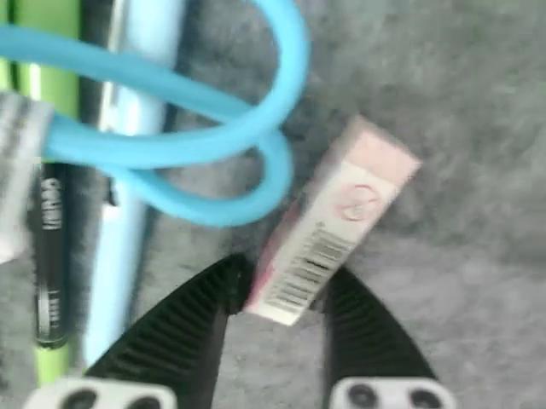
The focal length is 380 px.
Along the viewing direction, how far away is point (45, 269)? 10.5 centimeters
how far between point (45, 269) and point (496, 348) 14.2 centimeters
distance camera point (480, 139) 9.3 centimeters
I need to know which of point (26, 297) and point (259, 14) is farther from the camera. point (26, 297)
